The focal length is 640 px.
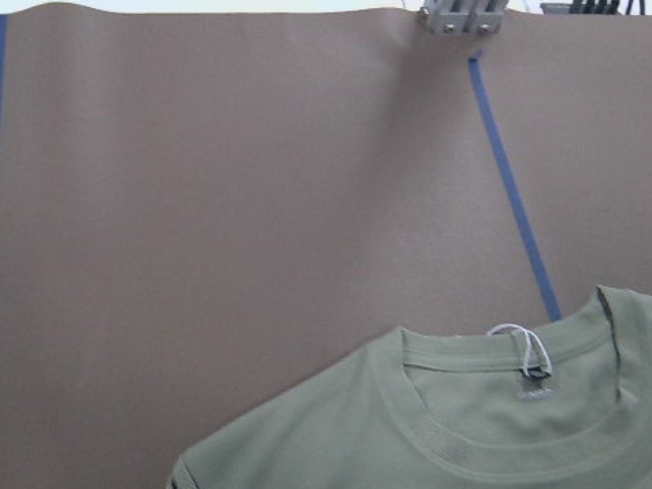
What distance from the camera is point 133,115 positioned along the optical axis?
1.639 ft

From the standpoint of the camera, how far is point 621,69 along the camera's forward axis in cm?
61.0

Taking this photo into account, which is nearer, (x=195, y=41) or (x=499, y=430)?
(x=499, y=430)

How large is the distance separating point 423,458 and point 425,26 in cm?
38.3

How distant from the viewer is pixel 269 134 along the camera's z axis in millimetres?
511

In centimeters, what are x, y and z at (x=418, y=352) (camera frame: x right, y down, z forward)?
(6.3, 7.5, 44.0)

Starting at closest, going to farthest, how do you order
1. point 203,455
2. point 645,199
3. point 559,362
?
1. point 203,455
2. point 559,362
3. point 645,199

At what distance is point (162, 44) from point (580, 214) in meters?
0.37

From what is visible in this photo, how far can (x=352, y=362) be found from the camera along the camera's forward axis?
1.407ft

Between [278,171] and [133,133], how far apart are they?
11.7 cm

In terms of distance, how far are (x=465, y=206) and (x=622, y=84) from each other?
21.7 cm

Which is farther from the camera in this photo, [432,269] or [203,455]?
[432,269]

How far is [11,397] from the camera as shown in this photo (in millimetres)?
383

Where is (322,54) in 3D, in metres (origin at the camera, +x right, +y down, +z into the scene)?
(-0.003, -0.165, 0.561)

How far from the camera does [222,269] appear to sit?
448mm

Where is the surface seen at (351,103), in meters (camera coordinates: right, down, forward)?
(0.021, -0.117, 0.540)

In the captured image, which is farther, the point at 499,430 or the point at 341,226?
the point at 341,226

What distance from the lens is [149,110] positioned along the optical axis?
504 mm

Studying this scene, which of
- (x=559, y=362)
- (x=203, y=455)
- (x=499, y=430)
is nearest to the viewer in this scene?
(x=203, y=455)

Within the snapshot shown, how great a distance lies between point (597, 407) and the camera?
441 millimetres

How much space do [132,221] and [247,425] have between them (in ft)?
0.56

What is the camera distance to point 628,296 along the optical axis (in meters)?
0.49

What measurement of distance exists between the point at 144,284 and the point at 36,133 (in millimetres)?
153
